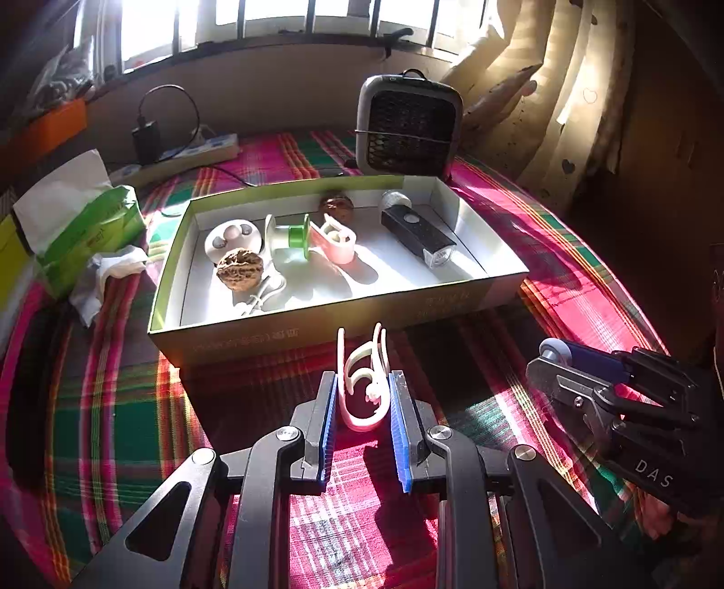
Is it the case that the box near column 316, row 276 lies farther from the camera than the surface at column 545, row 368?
yes

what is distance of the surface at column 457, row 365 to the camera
16.0 cm or so.

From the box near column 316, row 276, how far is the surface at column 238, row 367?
The distance is about 8.4 cm.

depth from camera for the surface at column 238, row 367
14.5 cm.

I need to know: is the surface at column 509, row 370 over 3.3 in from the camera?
yes

